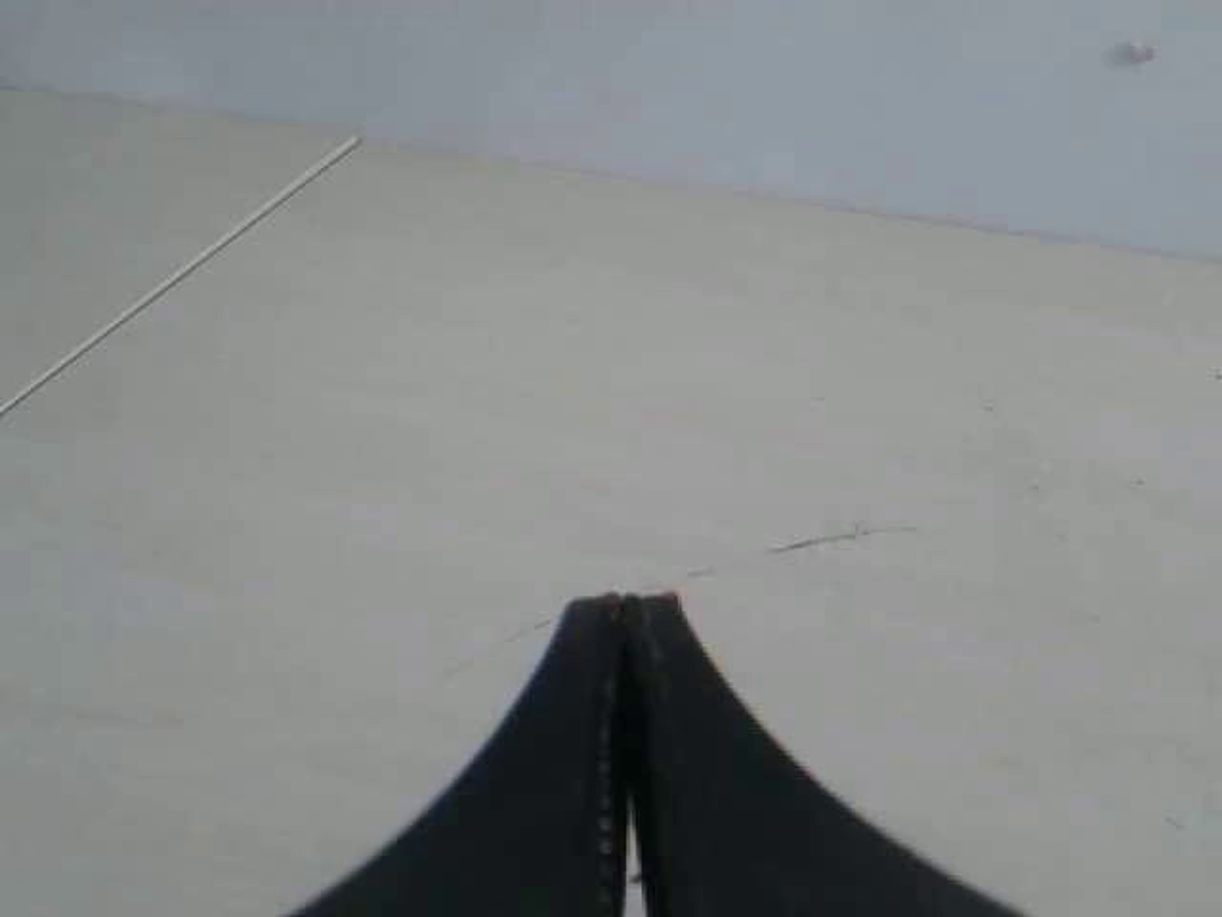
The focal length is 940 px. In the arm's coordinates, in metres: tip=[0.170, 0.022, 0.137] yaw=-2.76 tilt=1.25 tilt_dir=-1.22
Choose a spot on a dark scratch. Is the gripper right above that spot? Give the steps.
Dark scratch: pixel (810, 543)
Going straight down, the gripper lands: below the picture
Error right in the picture ≈ 0.099 m
Error up in the picture ≈ 0.192 m
Picture right, in the arm's axes = (cos(yaw), sin(yaw)) = (cos(-2.76), sin(-2.76)) = (-0.928, -0.372)
Picture up, in the arm's axes = (-sin(yaw), cos(yaw)) = (0.372, -0.928)
Move = error right × picture right + error up × picture up = 0.099 × (-0.928, -0.372) + 0.192 × (0.372, -0.928) = (-0.020, -0.215) m
Goal = tip + move = (0.170, 0.022) + (-0.020, -0.215) = (0.150, -0.193) m
Distance to move = √((-0.020)² + (-0.215)²) = 0.216 m
Lined up (within 0.02 m)? 0.216 ≥ 0.02, so no
